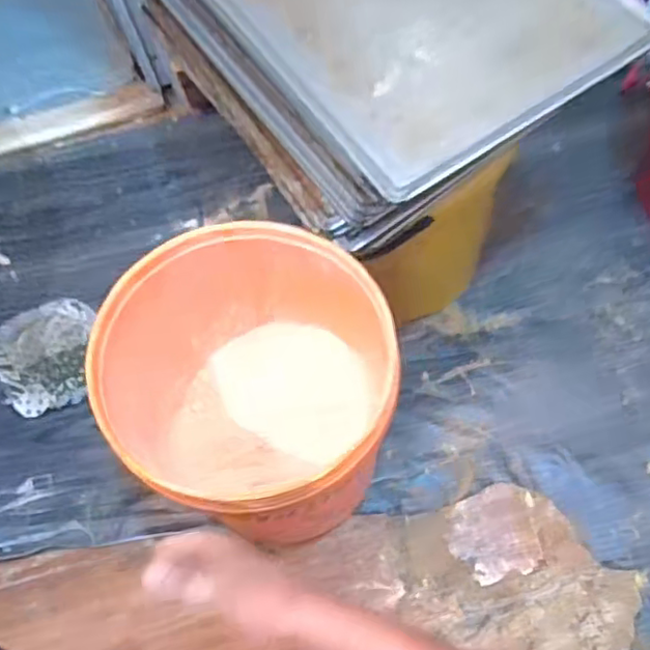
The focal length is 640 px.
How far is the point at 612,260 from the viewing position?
3.348ft

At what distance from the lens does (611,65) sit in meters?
0.630

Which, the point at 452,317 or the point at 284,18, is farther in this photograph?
the point at 452,317

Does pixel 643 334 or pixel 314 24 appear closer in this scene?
pixel 314 24

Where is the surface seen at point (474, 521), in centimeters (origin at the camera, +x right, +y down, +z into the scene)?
(21.2, 28.3, 84.6)

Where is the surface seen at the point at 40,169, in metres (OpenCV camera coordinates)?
(-0.464, -0.229, 1.198)

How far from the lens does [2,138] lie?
1207 millimetres

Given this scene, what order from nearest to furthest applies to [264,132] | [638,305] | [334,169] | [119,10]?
[334,169] < [264,132] < [638,305] < [119,10]

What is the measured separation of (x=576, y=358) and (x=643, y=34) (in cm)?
43.7

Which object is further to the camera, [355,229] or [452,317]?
[452,317]

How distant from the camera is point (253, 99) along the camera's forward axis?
0.777 metres

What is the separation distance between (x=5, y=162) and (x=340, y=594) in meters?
0.907

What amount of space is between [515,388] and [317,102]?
0.478 meters

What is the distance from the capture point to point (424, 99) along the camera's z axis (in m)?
0.670

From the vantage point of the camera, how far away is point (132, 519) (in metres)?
0.875

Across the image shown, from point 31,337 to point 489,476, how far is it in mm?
717

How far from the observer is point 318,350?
814 mm

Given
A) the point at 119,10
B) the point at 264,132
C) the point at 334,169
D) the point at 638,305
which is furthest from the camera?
the point at 119,10

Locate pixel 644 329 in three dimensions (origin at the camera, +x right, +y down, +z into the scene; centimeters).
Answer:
(48.4, 1.7, 95.2)

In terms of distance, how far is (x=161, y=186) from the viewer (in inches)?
46.62

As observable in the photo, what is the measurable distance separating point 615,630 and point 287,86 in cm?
76.0

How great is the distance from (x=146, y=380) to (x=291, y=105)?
0.324m

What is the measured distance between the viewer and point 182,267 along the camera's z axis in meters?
0.715
